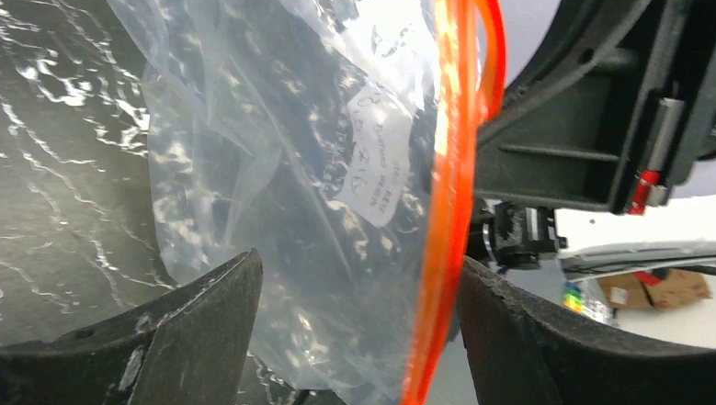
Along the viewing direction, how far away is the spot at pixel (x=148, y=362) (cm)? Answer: About 7 cm from the camera.
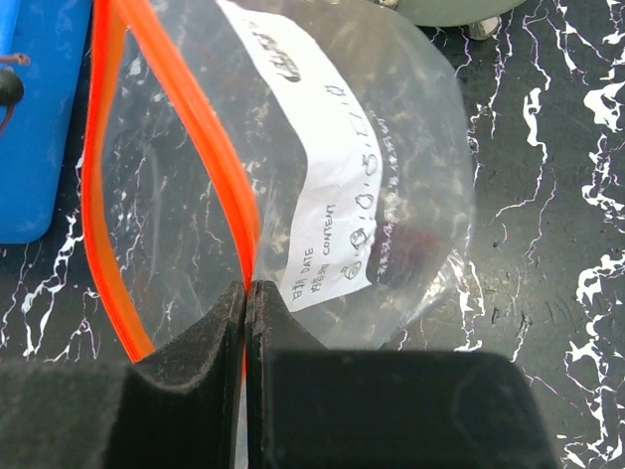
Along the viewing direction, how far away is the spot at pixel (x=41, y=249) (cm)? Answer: About 42 cm from the camera.
